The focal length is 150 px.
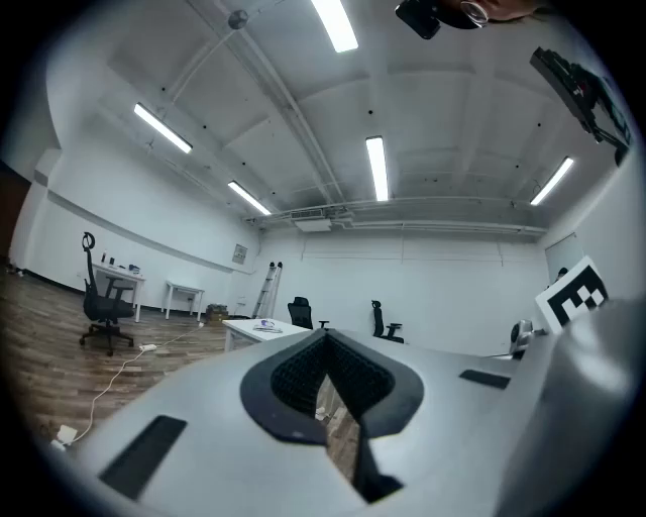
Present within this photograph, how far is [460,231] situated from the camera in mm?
2802

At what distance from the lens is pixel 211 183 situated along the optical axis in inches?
112.32

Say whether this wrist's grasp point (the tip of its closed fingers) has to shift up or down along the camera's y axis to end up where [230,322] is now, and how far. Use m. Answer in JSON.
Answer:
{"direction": "down", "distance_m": 0.460}

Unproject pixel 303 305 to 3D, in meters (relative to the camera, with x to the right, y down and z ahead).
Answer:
(-0.400, 0.962, 2.919)

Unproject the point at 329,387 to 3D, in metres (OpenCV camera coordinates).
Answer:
(0.072, 1.553, 1.486)

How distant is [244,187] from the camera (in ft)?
9.587

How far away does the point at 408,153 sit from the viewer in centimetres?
219.4

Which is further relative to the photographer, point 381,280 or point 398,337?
point 381,280

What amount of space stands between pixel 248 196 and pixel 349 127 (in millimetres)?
2238

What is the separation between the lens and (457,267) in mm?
2648

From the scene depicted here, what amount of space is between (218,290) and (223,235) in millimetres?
1498

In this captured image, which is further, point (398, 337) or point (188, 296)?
point (188, 296)

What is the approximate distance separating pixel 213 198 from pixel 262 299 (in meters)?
3.042

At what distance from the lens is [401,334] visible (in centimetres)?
269.9

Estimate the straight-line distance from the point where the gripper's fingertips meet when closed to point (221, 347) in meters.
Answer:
2.726

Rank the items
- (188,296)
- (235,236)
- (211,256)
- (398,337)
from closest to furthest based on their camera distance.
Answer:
(398,337) → (188,296) → (211,256) → (235,236)

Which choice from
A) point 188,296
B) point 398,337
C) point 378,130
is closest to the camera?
point 378,130

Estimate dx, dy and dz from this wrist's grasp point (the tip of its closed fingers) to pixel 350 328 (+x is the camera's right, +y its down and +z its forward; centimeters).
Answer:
(58.6, 151.3, 300.1)

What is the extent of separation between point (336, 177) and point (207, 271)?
3869 mm

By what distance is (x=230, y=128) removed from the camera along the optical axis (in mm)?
1869

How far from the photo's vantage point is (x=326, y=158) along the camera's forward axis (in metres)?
2.564

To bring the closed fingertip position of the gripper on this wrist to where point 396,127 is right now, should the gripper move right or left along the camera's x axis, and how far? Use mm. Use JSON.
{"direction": "right", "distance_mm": 1119}

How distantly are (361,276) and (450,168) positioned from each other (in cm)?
294.2

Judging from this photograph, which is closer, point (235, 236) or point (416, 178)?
point (416, 178)

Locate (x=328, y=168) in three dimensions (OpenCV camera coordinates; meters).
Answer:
(0.093, -1.647, 2.581)

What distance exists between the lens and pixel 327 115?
1.790 metres

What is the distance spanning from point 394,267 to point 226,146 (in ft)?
13.548
